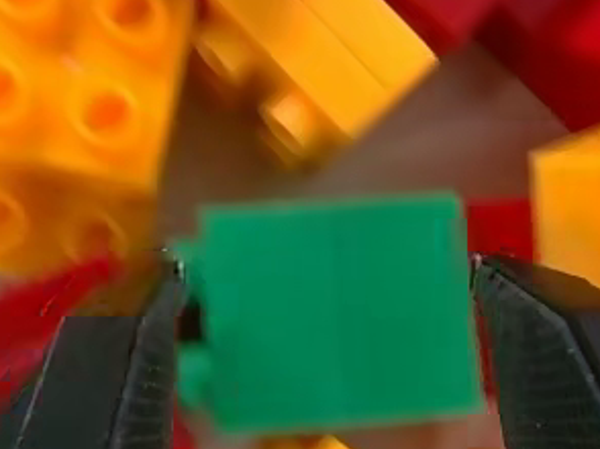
Looking at the picture, what's the actual width of the small green plastic studded brick at pixel <333, 301>? (in mm) Reply in plain English.
Close to 36 mm.

